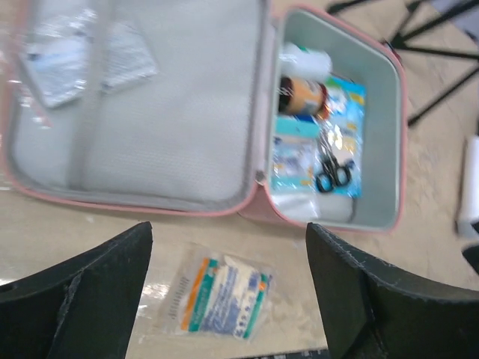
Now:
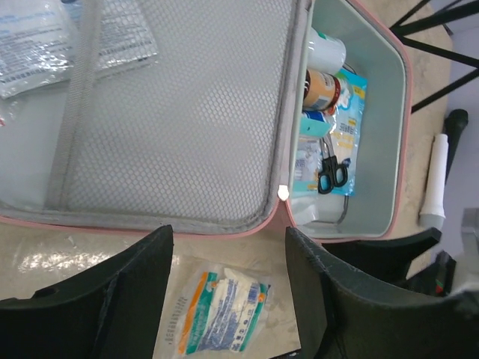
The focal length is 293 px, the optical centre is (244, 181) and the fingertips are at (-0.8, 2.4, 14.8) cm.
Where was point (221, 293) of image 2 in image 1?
[222, 278]
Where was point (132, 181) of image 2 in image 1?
[133, 167]
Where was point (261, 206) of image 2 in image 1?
[239, 188]
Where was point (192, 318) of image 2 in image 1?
[195, 298]
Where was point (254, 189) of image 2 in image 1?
[231, 174]
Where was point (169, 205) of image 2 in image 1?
[162, 187]
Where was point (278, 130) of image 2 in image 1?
[253, 125]
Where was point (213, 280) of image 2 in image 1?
[214, 266]
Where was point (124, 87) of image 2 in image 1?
[129, 98]
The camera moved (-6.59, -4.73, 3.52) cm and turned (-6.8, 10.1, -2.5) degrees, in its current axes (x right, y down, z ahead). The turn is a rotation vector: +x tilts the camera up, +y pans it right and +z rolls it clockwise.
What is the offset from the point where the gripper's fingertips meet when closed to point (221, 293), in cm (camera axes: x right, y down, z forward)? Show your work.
Same point in image 1: (222, 278)
Lens distortion: small
Corrected for the turn = (222, 278) rotated by (6.8, -10.1, 2.5) degrees = (167, 241)
Disparity in x = 167 - 221 = -54 px
Pixels from centre = 167 - 244 = -77 px
Depth = (focal length * move right - pixels from centre * move ahead) / disparity = (293 * (-6.59) - (-77) * 3.52) / (-54) = (-1930.87 - (-271.04)) / (-54) = -1659.83 / (-54) = 30.7 cm
Right of the camera = (x - centre x) * depth / focal length = (221 - 244) * 30.7 / 293 = -2.4 cm
Down from the camera = (y - centre y) * depth / focal length = (293 - 181) * 30.7 / 293 = 11.7 cm
Offset = (right, down, depth) - fingertips = (-2.4, 11.7, 30.7) - (-0.8, 2.4, 14.8) = (-1.6, 9.3, 15.9) cm
Between the fingers? no
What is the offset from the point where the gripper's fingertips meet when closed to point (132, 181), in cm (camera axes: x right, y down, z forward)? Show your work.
Same point in image 1: (133, 167)
Lens distortion: small
Corrected for the turn = (133, 167) rotated by (6.8, -10.1, 2.5) degrees = (68, 122)
Disparity in x = 68 - 132 = -64 px
Pixels from centre = 68 - 244 = -176 px
Depth = (focal length * move right - pixels from centre * move ahead) / disparity = (293 * (-6.59) - (-176) * 3.52) / (-64) = (-1930.87 - (-619.52)) / (-64) = -1311.35 / (-64) = 20.5 cm
Right of the camera = (x - centre x) * depth / focal length = (132 - 244) * 20.5 / 293 = -7.8 cm
Down from the camera = (y - centre y) * depth / focal length = (181 - 181) * 20.5 / 293 = 0.0 cm
Offset = (right, down, depth) - fingertips = (-7.8, 0.0, 20.5) - (-0.8, 2.4, 14.8) = (-7.0, -2.4, 5.7) cm
Between the fingers? no
